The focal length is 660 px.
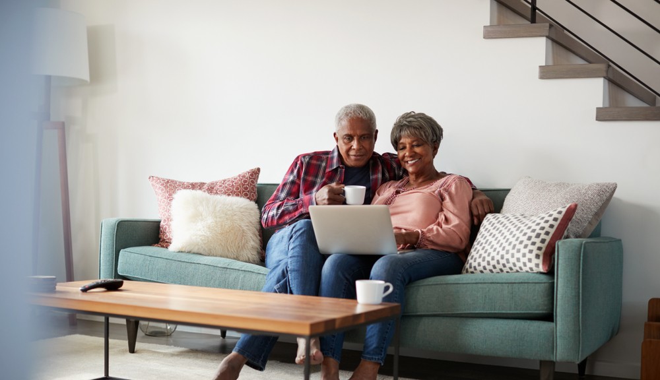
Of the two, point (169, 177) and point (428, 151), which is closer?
point (428, 151)

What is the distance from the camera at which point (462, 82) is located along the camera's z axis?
3.20m

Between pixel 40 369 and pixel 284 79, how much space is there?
343 centimetres

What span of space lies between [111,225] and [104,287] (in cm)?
117

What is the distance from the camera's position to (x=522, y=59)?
306 cm

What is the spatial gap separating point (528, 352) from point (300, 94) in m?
1.95

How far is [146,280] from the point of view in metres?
3.08

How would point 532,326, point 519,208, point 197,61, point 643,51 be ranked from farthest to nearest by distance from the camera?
point 197,61
point 643,51
point 519,208
point 532,326

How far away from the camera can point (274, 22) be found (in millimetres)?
3723

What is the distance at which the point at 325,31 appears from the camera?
3.58 meters

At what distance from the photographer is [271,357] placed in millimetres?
3131

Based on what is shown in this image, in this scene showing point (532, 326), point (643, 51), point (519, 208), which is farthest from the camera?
point (643, 51)

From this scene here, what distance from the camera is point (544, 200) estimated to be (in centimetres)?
262

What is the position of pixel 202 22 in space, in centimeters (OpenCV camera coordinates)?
(-75, -99, 391)

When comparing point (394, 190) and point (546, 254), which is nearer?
point (546, 254)

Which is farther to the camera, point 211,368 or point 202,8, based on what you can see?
point 202,8

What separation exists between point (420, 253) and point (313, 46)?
5.21 feet

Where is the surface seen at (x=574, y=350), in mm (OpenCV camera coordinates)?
(793, 521, 2146)

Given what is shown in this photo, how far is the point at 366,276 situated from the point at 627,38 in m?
2.17

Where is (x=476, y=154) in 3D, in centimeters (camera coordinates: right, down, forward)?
(70, -17, 314)

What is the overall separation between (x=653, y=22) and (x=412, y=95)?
140 cm

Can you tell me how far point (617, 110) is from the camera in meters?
2.83

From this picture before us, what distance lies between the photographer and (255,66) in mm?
3760
